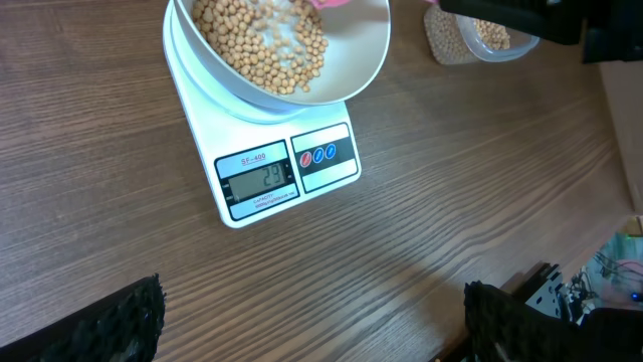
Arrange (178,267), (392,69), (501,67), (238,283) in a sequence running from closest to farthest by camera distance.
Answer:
(178,267)
(238,283)
(392,69)
(501,67)

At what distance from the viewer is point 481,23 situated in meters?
0.393

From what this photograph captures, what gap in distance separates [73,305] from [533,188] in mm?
609

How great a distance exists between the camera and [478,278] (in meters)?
0.444

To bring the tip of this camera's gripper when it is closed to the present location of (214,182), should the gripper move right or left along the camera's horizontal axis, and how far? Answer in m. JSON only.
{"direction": "left", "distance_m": 0.086}

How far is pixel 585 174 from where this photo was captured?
623mm

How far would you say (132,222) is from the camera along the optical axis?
0.249m

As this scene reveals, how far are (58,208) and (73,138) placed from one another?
0.170ft

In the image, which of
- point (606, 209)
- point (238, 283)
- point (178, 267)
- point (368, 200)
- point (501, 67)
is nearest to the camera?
point (178, 267)

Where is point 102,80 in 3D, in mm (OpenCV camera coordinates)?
(-169, -78, 248)

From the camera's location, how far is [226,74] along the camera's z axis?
203 mm

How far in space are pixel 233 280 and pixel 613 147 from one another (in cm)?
83.8

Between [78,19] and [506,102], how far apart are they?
0.548 meters

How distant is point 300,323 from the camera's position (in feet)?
1.017

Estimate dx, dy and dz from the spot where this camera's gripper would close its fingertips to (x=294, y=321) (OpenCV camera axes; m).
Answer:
(-0.025, 0.098, 0.212)

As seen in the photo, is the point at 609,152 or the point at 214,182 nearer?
the point at 214,182

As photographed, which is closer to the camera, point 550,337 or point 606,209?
point 550,337

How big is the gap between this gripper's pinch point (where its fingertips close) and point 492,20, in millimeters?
188

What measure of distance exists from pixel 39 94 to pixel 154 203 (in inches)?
4.26

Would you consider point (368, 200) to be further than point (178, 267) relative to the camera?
Yes

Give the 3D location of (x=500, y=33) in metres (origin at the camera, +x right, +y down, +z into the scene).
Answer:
(0.247, -0.205, 0.446)

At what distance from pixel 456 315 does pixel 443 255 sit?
3.12 inches

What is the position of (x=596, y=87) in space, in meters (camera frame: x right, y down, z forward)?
(0.581, -0.199, 0.683)

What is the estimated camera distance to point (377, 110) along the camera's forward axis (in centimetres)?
38.0

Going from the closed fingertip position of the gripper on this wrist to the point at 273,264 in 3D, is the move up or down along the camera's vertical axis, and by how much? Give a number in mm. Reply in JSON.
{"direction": "down", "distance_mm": 43}

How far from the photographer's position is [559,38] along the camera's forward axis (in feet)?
0.566

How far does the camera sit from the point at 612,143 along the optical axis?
2.291ft
